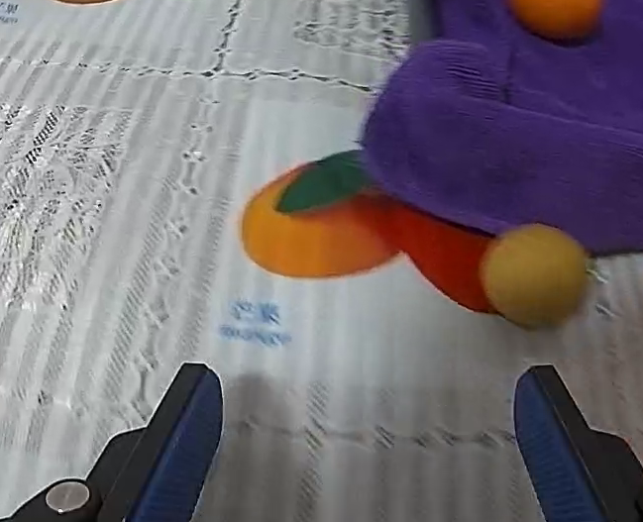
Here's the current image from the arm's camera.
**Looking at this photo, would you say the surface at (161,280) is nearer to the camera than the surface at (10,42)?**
Yes.

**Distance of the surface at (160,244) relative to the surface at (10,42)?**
Roughly 0.116 m.

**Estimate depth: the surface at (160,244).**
Roughly 0.156 m.

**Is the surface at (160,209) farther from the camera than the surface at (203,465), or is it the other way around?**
The surface at (160,209).

